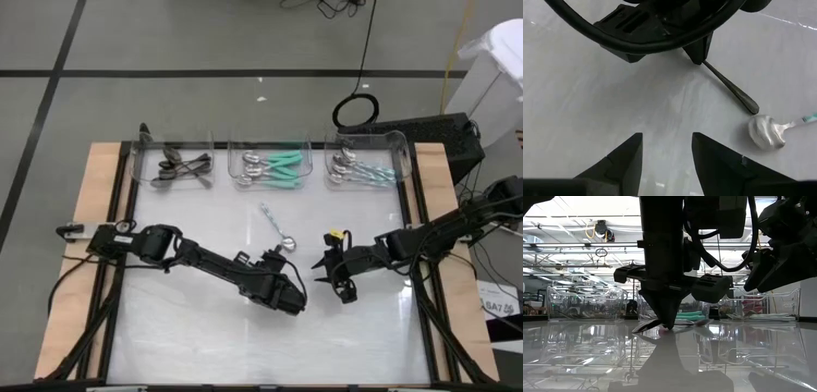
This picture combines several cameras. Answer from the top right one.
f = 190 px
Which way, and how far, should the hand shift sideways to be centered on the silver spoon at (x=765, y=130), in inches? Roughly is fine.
4 inches right

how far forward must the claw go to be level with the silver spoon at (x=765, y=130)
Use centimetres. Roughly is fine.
7 centimetres

